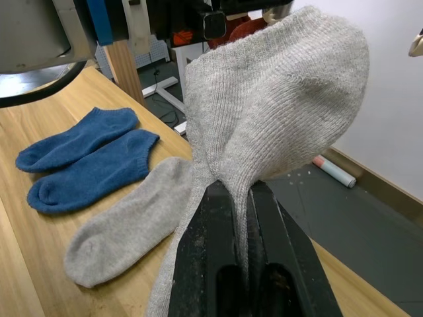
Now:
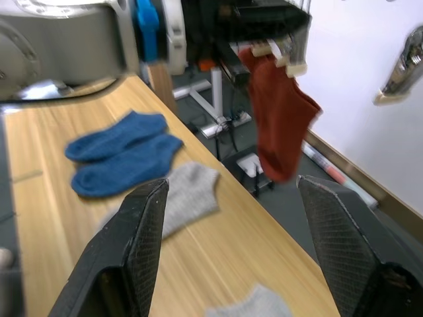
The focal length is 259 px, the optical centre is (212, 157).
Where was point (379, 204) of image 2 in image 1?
[357, 181]
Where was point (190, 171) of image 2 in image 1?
[172, 167]
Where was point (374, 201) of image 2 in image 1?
[352, 179]
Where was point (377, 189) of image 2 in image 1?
[354, 168]
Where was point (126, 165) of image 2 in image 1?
[95, 169]
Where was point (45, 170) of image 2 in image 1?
out of view
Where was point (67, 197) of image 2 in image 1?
[24, 217]
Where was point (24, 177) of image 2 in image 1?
out of view
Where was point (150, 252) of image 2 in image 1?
on the gripper
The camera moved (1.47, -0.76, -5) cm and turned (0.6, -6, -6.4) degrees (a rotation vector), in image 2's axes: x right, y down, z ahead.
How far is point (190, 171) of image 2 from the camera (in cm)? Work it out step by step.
Same point in image 1: (172, 167)
Lens distortion: small
Without the rotation = (172, 167) rotated by (-0.6, 6, 6.4) degrees = (198, 167)
Parallax in x = 198 - 190 = 8 px, too small to triangulate
Depth: about 39.5 cm
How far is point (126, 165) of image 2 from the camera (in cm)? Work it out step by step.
Same point in image 1: (95, 169)
Lens distortion: small
Without the rotation = (95, 169) rotated by (-0.6, 6, 6.4) degrees = (125, 160)
Parallax in y = 160 - 165 = -5 px, too small to triangulate
Depth: about 41.4 cm
